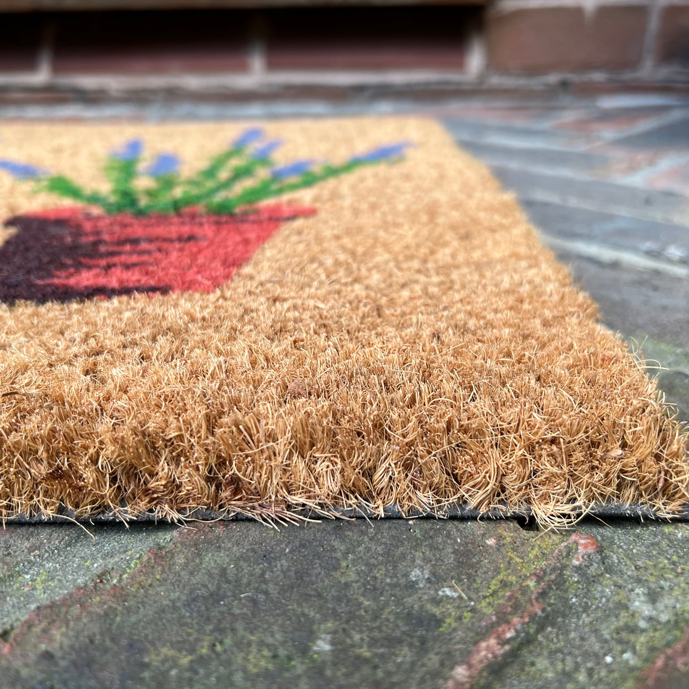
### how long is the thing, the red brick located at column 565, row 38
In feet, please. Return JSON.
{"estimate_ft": 0.7}

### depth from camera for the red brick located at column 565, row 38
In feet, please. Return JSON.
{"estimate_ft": 4.2}

